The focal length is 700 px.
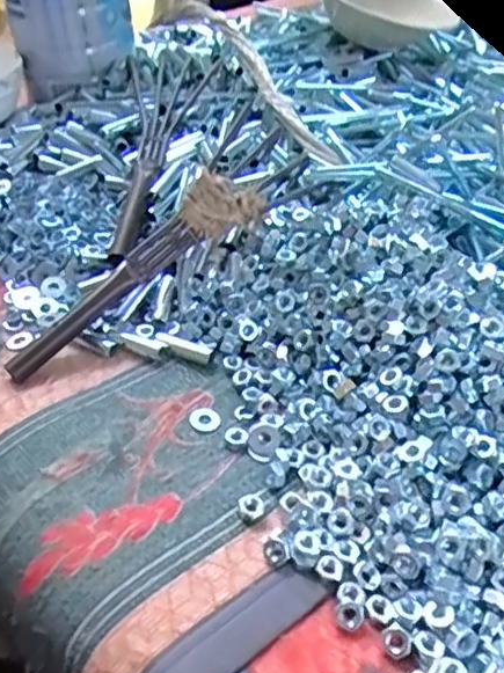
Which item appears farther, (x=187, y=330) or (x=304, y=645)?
(x=187, y=330)

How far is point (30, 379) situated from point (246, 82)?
1.335 feet

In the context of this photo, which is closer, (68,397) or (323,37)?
(68,397)

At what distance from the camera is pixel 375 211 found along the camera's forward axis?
482mm

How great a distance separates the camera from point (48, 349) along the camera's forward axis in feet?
1.477

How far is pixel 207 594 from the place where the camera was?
343 mm

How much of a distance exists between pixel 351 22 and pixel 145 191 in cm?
36.3

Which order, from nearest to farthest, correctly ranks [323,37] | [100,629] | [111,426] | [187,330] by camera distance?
[100,629] → [111,426] → [187,330] → [323,37]

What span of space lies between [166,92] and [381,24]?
27.3cm

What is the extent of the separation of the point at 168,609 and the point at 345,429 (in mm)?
144

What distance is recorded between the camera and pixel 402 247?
44.5 cm

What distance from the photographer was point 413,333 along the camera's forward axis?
0.419 meters

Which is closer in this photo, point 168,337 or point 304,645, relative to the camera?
point 304,645

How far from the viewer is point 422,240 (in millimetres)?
449

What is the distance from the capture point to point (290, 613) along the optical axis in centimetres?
34.4

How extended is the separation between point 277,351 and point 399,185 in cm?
16.1

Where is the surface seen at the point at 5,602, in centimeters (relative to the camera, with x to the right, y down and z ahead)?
(-13.4, 14.5, 37.7)

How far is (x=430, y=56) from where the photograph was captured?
80.7 cm

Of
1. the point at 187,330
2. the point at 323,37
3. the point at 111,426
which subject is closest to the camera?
the point at 111,426

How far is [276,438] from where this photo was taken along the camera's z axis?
41.6cm

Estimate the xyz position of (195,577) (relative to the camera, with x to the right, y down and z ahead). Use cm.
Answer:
(-2.8, 11.9, 34.8)

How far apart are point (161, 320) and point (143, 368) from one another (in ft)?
0.137

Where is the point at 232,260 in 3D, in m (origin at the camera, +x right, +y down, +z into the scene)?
(-0.014, -0.056, 0.503)
